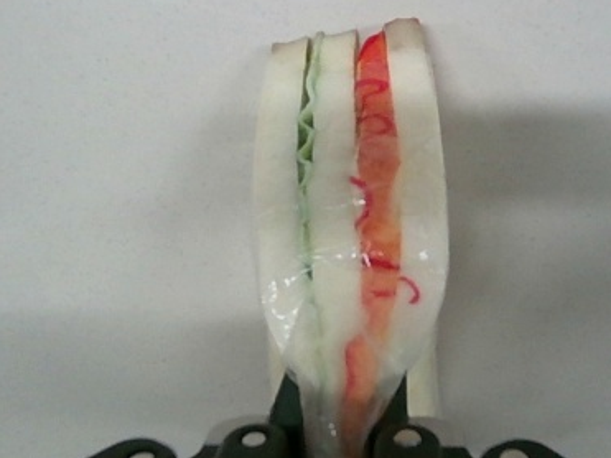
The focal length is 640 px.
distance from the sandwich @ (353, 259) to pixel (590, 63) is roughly 11 cm
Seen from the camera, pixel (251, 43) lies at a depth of 20 cm.
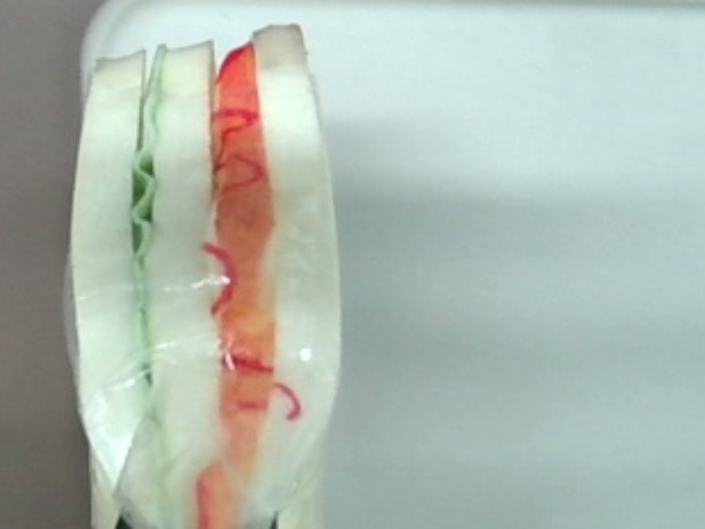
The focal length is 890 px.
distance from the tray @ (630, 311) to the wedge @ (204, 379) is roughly 28 cm
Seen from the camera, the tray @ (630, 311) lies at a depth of 39 cm.
